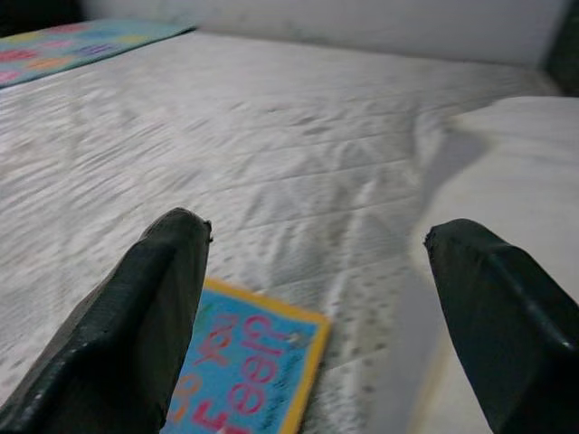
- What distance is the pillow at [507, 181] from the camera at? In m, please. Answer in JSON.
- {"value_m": 0.293}
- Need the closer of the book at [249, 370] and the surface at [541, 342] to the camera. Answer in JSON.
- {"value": "surface at [541, 342]"}
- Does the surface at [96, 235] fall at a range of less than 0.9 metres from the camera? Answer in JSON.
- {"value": true}
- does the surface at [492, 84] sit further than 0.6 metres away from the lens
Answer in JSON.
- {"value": true}
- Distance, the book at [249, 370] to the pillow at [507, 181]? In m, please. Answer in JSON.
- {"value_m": 0.259}
